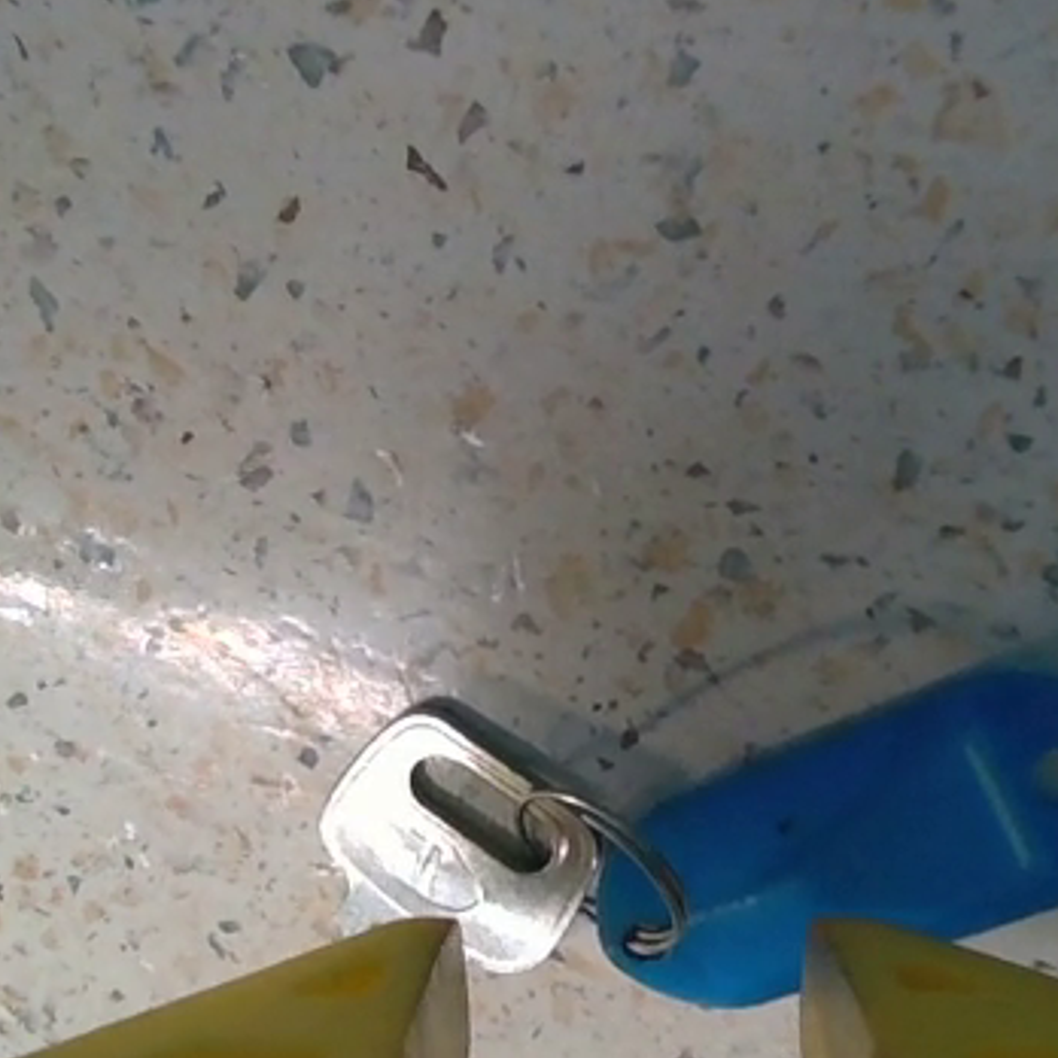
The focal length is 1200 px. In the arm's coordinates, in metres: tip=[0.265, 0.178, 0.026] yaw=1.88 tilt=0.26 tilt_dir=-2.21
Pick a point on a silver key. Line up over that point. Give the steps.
Silver key: at (445, 843)
Spot straight below the gripper: (654, 891)
Offset right in the image ~ -0.020 m
Offset up in the image ~ 0.002 m
Image right, in the arm's axes = (cos(yaw), sin(yaw)) = (cos(1.88), sin(1.88)) = (-0.304, 0.953)
Image up, in the arm's axes = (-sin(yaw), cos(yaw)) = (-0.953, -0.304)
Move = offset right * image right + offset up * image up = -0.020 * (-0.304, 0.953) + 0.002 * (-0.953, -0.304) = (0.004, -0.020) m
Target = tip + move = (0.265, 0.178) + (0.004, -0.020) = (0.269, 0.158) m
Distance to move = sqrt(0.004**2 + (-0.020)**2) = 0.02040 m
Lined up to begin with (within 0.02 m)? 0.02040 >= 0.02, so no
